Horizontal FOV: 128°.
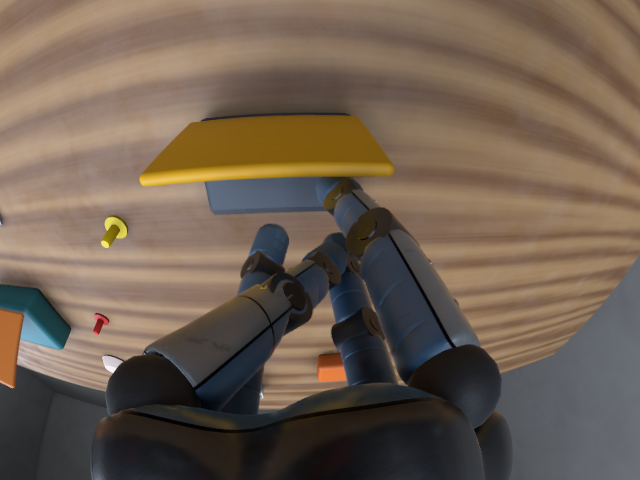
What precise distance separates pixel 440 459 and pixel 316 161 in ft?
0.31

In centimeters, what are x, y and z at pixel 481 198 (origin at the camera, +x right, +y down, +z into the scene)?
(14.3, -3.7, 22.4)

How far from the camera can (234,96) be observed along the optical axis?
15.8 centimetres

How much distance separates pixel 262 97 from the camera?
161 mm

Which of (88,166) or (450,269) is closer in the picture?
(88,166)

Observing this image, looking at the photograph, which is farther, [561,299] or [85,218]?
[561,299]

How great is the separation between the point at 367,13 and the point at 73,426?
563.5 cm

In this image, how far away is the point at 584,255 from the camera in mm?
303

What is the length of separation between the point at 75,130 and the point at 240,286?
18.4cm

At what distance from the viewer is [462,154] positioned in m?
0.20

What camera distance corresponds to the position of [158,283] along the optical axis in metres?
0.26

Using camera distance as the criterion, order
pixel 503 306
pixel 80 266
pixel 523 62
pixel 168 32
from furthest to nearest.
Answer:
pixel 503 306 > pixel 80 266 > pixel 523 62 > pixel 168 32

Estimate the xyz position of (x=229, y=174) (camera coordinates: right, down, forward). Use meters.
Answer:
(-0.032, -0.023, 0.097)

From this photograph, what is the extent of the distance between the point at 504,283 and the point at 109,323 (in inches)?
20.83

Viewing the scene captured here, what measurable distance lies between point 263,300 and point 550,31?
26.4cm

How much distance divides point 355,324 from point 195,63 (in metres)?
0.17

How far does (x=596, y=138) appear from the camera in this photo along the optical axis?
0.597ft

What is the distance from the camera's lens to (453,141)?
7.41 inches

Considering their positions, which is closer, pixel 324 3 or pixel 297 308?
pixel 297 308

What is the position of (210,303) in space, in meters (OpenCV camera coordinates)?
(-0.117, 0.068, 0.284)

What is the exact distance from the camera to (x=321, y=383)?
0.45 meters

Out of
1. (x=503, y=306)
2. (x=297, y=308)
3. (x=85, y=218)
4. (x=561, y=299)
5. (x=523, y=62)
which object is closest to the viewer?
(x=297, y=308)

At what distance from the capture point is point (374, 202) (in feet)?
0.31
